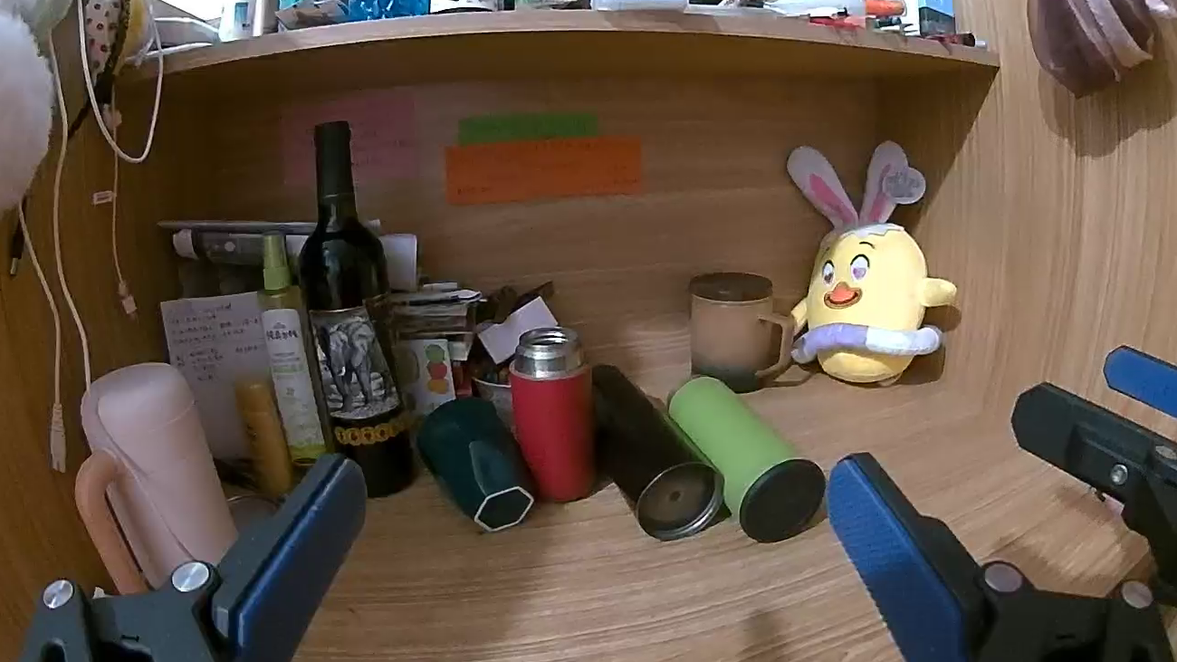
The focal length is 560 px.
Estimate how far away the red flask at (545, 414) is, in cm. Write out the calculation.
Real span ≈ 5.8 cm
Opposite edges: (513, 417), (592, 412)
Span in the image = √((592 - 513)² + (417 - 412)²) = 79 px
Distance from the camera = focal length × real span / span in the image = 560 × 5.8 / 79 = 41.1 cm
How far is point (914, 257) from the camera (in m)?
0.531
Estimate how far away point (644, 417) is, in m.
0.426
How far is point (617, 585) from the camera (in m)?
0.320
